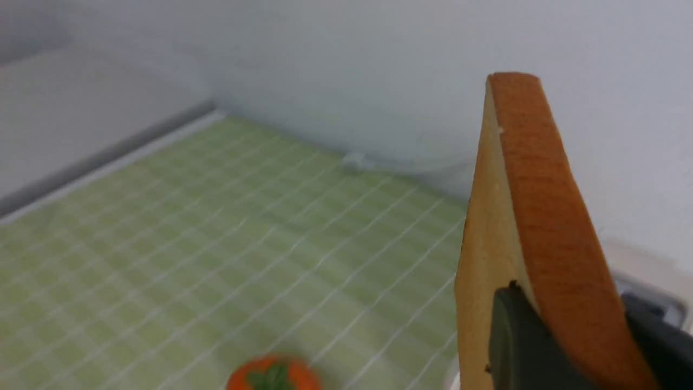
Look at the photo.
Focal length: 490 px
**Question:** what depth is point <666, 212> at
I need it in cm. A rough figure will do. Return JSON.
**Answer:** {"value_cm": 54}

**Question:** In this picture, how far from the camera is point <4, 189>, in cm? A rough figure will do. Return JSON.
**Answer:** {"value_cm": 78}

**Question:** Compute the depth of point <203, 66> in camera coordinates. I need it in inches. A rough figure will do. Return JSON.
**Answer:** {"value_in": 38}

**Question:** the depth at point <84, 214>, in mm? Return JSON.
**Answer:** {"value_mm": 761}

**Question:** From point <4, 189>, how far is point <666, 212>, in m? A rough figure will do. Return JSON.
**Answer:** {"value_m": 0.93}

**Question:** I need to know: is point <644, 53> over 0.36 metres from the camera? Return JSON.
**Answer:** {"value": true}

